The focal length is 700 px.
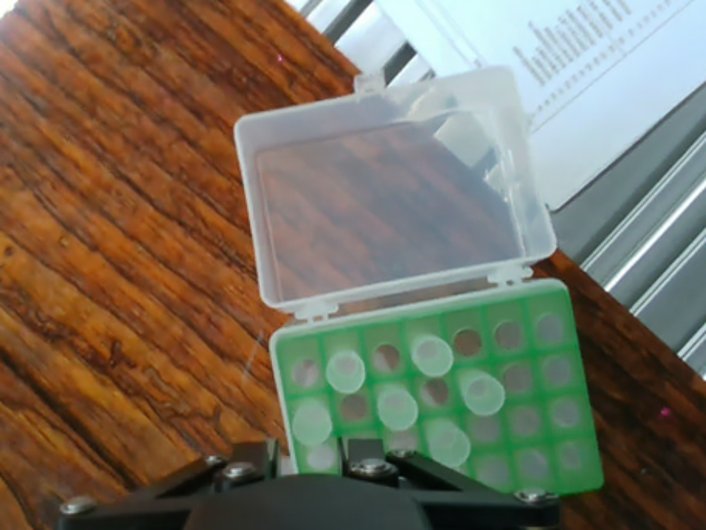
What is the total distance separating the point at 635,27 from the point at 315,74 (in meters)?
0.19

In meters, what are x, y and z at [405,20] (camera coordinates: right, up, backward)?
(0.031, 0.144, -0.413)

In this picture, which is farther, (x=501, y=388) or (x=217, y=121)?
(x=217, y=121)

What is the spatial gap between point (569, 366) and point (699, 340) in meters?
0.19

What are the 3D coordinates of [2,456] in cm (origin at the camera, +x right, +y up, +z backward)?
(-21.2, -11.6, -41.5)

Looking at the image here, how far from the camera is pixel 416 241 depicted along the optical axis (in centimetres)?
41.5

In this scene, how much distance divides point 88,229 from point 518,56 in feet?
0.90

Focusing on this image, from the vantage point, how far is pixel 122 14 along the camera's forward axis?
0.41 metres

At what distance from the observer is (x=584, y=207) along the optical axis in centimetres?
42.5

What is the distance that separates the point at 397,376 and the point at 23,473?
0.27 meters

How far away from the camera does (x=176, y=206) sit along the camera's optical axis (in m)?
0.41

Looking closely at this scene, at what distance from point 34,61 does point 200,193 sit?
125 millimetres

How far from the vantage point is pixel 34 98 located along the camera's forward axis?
1.337ft

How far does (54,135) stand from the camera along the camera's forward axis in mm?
409

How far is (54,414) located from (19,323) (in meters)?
0.06

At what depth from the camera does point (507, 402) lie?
28.6 cm

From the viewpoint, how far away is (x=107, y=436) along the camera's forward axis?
41.7 centimetres

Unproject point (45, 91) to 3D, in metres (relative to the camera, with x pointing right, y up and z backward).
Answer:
(-0.183, 0.103, -0.408)

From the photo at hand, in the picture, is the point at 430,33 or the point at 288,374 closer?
the point at 288,374

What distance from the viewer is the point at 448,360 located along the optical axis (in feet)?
0.89

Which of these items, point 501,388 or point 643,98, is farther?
point 643,98
